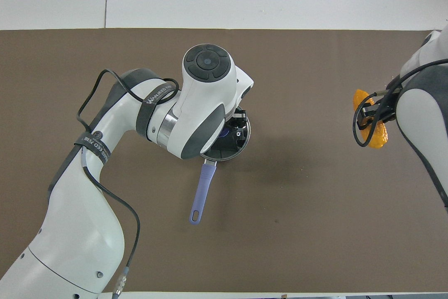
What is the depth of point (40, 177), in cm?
84.7
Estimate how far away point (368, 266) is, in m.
0.818
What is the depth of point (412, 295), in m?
0.810
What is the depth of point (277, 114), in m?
0.873
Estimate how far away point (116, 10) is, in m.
0.909
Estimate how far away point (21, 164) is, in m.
0.848
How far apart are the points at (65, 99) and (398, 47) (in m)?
1.048
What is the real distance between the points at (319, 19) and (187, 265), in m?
0.858
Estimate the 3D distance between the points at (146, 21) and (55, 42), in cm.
29.1
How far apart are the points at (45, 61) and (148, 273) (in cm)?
72.2
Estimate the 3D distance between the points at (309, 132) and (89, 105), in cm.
67.7
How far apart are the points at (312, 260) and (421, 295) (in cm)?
32.3
